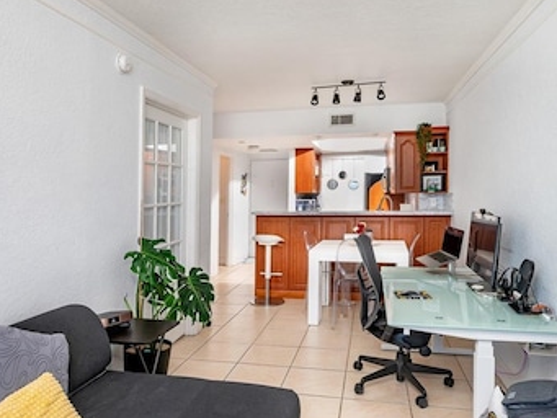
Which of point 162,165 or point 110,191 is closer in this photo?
point 110,191

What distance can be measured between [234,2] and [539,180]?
215 centimetres

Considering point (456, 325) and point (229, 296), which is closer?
point (456, 325)

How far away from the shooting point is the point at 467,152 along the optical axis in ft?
13.3

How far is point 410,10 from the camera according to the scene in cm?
259

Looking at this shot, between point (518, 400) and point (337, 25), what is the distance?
253cm

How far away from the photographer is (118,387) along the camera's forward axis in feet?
6.08

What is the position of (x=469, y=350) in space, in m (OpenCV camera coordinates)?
(1.68, 1.23, 3.37)

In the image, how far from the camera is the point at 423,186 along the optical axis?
5341mm

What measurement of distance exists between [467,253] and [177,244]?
2.62 metres

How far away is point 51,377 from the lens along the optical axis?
144 centimetres

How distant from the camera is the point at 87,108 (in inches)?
98.7

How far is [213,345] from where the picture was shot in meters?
3.63

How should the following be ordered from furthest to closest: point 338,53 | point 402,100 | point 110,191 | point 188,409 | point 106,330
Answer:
point 402,100 → point 338,53 → point 110,191 → point 106,330 → point 188,409

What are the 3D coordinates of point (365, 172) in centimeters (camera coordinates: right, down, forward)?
(175, -74, 775)

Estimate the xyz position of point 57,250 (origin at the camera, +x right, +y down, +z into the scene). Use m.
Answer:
(-1.24, 0.23, 2.30)

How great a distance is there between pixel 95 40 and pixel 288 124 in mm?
3440

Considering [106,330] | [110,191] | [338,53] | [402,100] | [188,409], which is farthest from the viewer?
[402,100]

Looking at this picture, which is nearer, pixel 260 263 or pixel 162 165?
pixel 162 165

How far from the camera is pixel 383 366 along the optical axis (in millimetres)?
2980

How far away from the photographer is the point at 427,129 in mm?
4987

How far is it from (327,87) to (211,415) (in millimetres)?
3703

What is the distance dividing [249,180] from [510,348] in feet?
21.7
